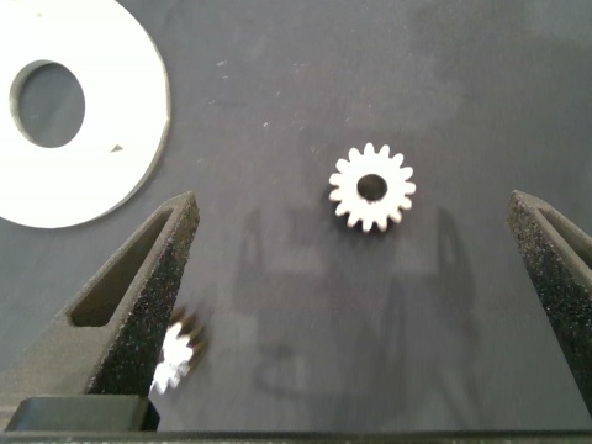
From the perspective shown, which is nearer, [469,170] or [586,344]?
[586,344]

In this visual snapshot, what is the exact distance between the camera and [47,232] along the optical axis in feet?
0.817

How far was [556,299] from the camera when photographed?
0.095 m

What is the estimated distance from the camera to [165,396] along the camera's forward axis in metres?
0.243

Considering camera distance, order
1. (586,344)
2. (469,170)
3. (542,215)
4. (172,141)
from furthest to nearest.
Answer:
(172,141) > (469,170) > (542,215) > (586,344)

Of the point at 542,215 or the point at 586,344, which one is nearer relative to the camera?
the point at 586,344

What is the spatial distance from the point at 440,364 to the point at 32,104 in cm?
28.4

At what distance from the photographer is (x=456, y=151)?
215mm

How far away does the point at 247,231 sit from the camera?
0.233m

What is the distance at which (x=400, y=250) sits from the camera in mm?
222

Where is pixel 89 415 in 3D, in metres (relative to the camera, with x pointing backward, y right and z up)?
(-0.062, -0.031, -0.029)

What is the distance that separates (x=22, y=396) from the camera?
0.215 feet

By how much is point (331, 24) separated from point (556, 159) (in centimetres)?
14.4

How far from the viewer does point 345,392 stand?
229 millimetres

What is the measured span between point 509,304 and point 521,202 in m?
0.126

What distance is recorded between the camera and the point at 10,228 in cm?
25.2

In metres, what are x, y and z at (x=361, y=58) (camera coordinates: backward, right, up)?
(-0.220, 0.037, 0.090)

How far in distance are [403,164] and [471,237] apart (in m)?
0.055

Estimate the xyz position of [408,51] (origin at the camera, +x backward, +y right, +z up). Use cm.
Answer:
(-21.6, 6.2, 9.4)

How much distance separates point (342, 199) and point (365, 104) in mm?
59

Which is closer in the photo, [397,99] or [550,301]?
[550,301]

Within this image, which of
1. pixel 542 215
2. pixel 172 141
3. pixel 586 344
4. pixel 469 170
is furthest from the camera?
pixel 172 141

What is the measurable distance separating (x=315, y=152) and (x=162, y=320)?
0.484 feet
